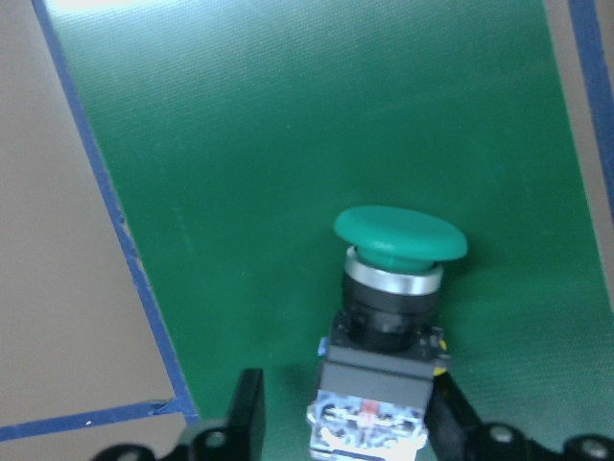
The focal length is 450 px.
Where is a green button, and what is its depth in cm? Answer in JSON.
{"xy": [399, 240], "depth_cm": 12.8}
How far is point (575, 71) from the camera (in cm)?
19.0
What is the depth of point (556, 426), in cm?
15.0
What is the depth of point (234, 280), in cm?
15.8
